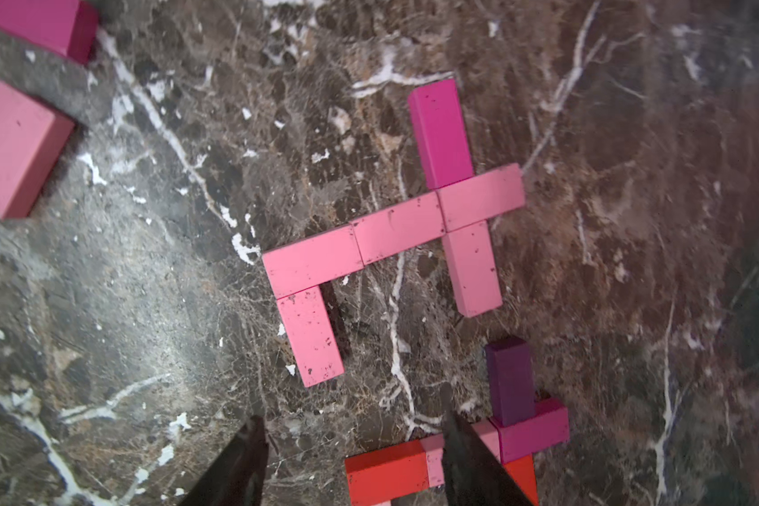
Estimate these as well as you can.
If you measured the pink rectangular block located at 406,225 with a tape, what would you get along its longest side (mm)? Answer: Approximately 60 mm
Range to the pink rectangular block located at 406,225 (mm)? Answer: Approximately 201 mm
How broad is the pink rectangular block located at 406,225 (mm)? Answer: Approximately 28 mm
